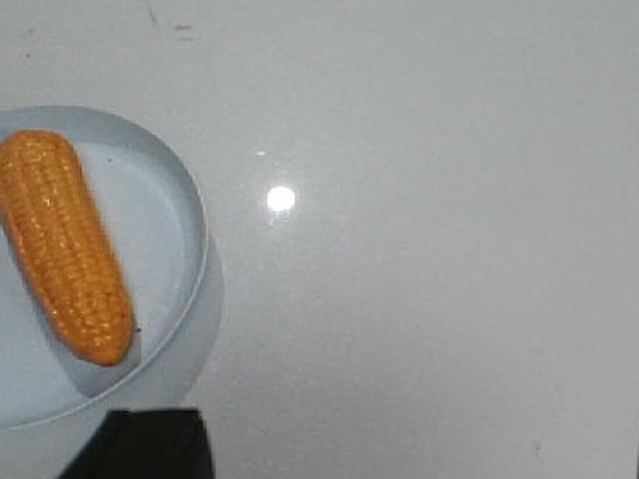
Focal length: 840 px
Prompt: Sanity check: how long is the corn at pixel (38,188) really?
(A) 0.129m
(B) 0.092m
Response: A

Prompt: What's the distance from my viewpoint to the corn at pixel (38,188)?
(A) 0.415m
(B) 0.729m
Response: A

